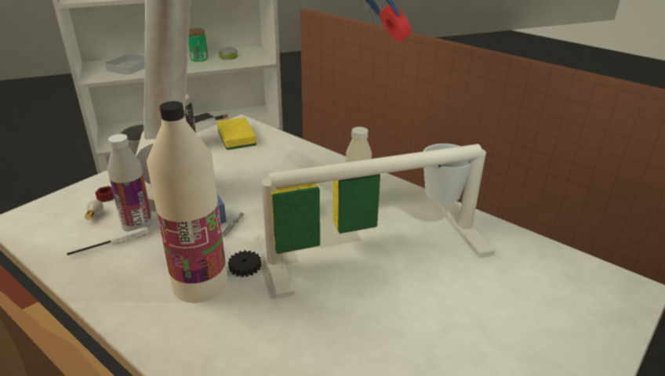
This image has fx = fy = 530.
### Okay, how far behind the cup at (445, 178) does the sponge at (236, 133) sit?
0.357 m

### In terms of distance to the camera, which is greater: the surface at (231, 136) or the surface at (582, 104)?
the surface at (231, 136)

### For this image, determine the depth of the bulb at (93, 209).
1.000 m

